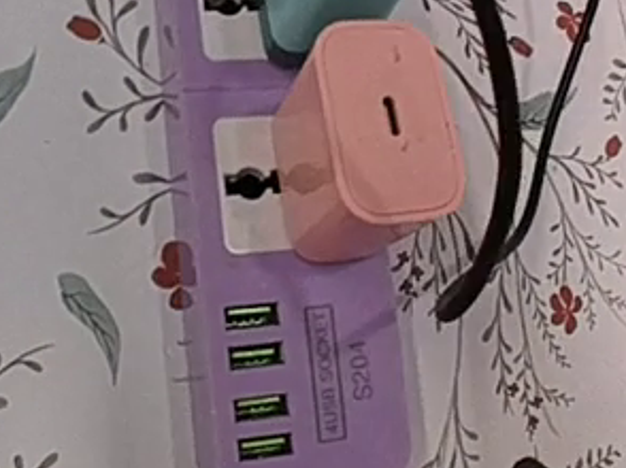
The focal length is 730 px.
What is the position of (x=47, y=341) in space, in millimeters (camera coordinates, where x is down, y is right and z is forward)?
(30, -69, 183)

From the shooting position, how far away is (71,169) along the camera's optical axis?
193 mm

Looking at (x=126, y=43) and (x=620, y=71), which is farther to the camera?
(x=620, y=71)

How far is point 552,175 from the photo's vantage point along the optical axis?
23.7 cm

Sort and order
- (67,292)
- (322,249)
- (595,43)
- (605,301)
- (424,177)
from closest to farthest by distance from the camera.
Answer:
(424,177) < (322,249) < (67,292) < (605,301) < (595,43)

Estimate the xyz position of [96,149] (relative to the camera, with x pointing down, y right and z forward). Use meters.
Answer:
(-0.023, -0.060, 0.196)

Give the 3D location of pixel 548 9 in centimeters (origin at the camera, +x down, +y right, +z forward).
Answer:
(-7.9, 8.9, 25.1)

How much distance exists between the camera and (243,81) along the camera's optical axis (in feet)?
0.587

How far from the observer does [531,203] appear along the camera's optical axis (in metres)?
0.223

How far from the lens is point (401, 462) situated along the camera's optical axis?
17.3 cm

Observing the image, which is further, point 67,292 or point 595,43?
point 595,43

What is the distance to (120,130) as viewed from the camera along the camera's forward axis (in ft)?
0.651

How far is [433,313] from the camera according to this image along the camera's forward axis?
215 mm

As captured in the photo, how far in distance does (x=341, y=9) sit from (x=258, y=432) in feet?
0.320

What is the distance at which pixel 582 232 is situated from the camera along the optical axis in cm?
23.6

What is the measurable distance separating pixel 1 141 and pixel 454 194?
125 mm

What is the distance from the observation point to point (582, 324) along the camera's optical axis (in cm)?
23.0

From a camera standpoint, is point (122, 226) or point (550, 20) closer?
point (122, 226)

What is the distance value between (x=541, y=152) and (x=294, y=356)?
0.119 meters

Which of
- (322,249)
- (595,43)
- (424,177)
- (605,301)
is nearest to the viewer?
(424,177)

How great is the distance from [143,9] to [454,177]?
0.117m

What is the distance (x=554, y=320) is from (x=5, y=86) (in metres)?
0.184

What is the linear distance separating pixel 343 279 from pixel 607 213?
0.382 ft
